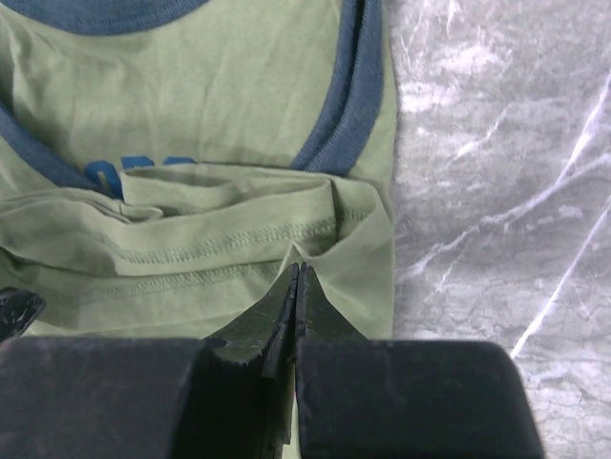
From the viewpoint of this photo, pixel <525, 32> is 14 centimeters away.
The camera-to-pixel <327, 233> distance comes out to 16 centimeters.
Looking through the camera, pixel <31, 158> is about 20 centimeters away.
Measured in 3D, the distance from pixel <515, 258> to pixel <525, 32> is 9 centimeters.
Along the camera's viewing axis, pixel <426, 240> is 18 centimeters out.
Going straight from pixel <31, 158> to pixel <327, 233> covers 17 centimeters.
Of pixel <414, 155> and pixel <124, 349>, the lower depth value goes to pixel <124, 349>.
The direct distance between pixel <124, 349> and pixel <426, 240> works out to 16 centimeters.
